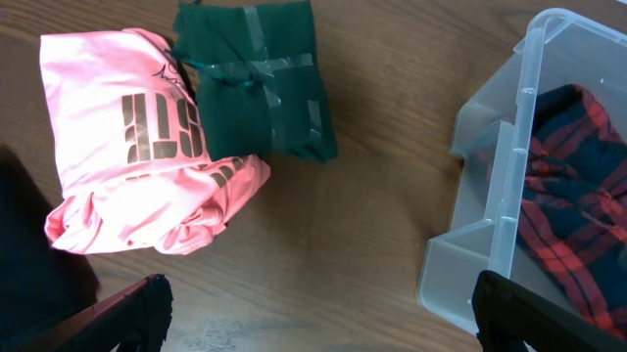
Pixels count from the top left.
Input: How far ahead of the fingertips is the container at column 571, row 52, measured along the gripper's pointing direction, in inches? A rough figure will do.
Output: 9 inches along the approach axis.
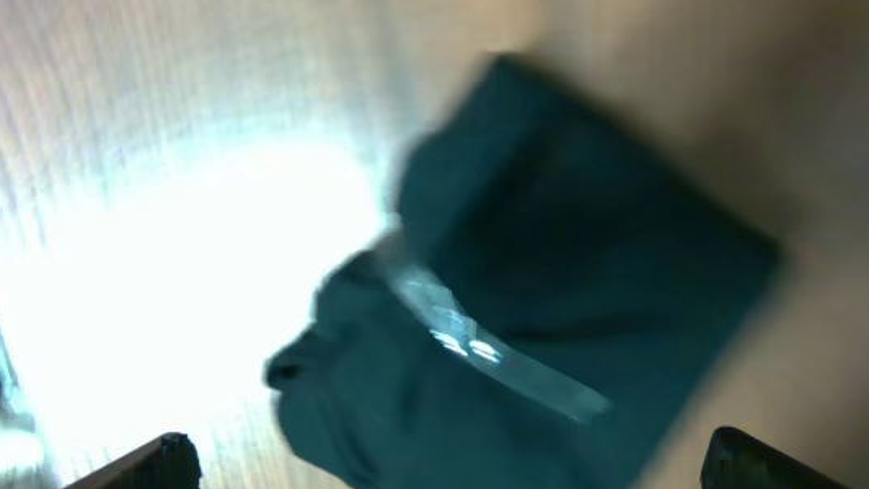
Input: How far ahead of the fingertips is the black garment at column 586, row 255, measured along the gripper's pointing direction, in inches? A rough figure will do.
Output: 4 inches along the approach axis.
